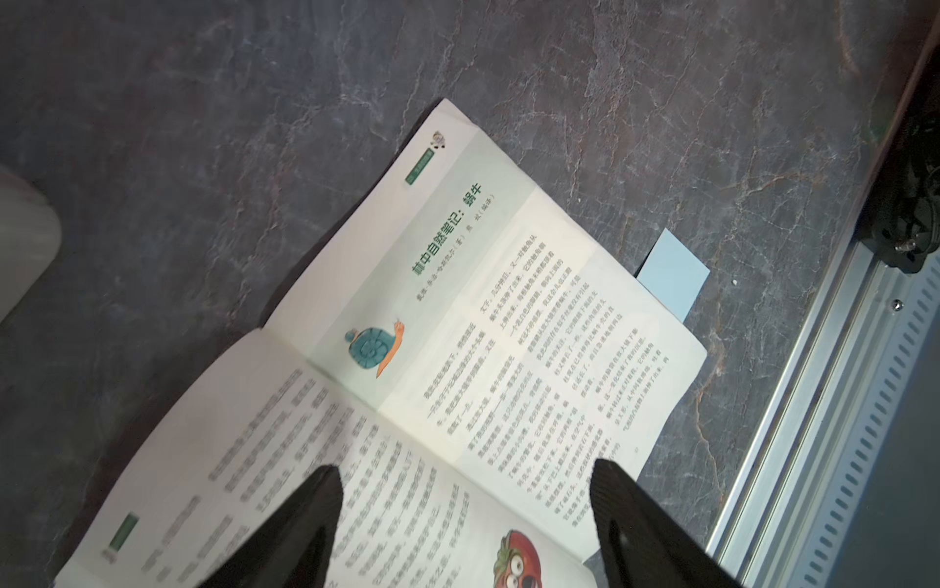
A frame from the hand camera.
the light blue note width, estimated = 5.2 cm
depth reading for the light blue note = 25.0 cm
